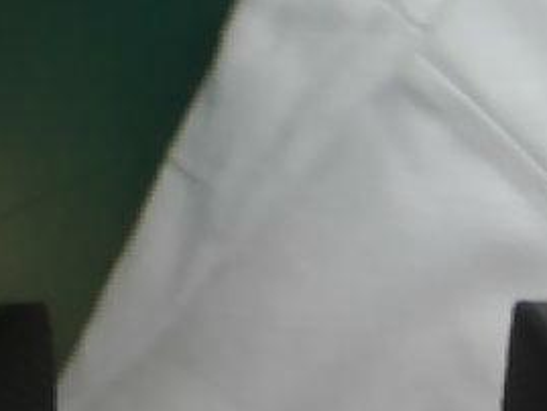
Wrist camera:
**What distance separates the surface at (523, 153) from the camera in m? Just the number.**
0.182

**In this picture, how far from the camera is the surface at (100, 314) in m? Just the number.**
0.195

**How far from the camera would you say the surface at (478, 9) is in m? Just the number.**
0.177

**Tell me how far into the scene the surface at (360, 35) sits, measured from the camera. Answer in m. Just the number.**
0.179

**Depth to the surface at (474, 145), please. Answer in m. Just the number.**
0.182

**How much is the distance from the surface at (377, 182) to the surface at (523, 153) in m? Just the number.**
0.027

